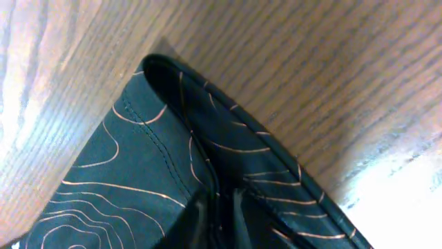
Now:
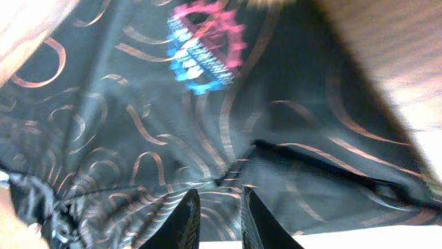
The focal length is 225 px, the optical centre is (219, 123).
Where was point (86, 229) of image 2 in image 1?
out of view
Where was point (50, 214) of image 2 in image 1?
out of view
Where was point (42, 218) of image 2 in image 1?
out of view
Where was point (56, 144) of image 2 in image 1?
out of view
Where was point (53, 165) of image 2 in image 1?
out of view
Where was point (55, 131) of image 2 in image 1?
out of view
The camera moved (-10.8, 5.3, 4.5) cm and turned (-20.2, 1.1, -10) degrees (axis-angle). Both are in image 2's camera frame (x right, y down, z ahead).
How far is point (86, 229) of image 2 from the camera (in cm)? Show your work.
In image 1: out of view, so can't triangulate
Depth by eye ≈ 31.1 cm
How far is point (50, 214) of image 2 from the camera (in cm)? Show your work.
In image 1: out of view, so can't triangulate
Depth by eye ≈ 31.9 cm
